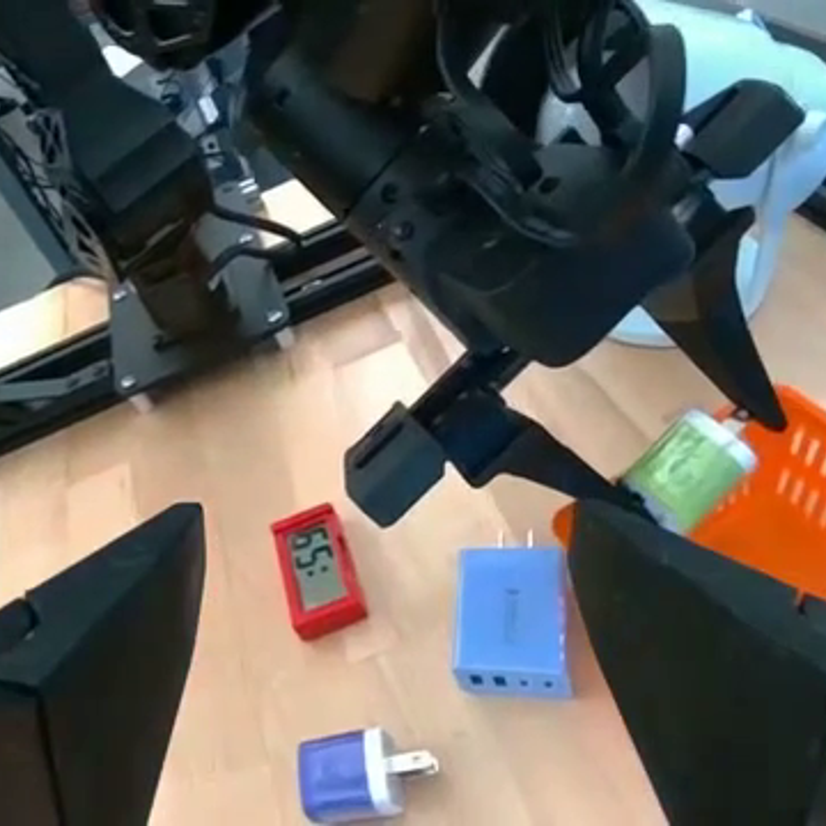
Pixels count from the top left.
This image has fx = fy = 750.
Operator: Give the lateral move that would center the gripper on the blue charger. Report lengths in m.
Robot: It's 0.066 meters right.
Operator: In gripper terms, how much left/right and up/down until the tool tip points at the red clock block? Report lengths in m.
Robot: Shift 0.018 meters left and 0.146 meters down.
Operator: by how far is the blue charger above or below the gripper axis in the wrist cam image
Report lengths in m.
Robot: Should be 0.130 meters down.
Operator: how far are the fingertips from the small lilac plug? Report lengths in m.
Robot: I'd put it at 0.206 meters.
Operator: How far must you still advance to be level with the blue charger? Report lengths in m.
Robot: 0.155 meters along the approach axis.
Operator: if the hand moves 0.3 meters straight ahead, does it still fall short of the red clock block
Return a boolean.
Robot: False
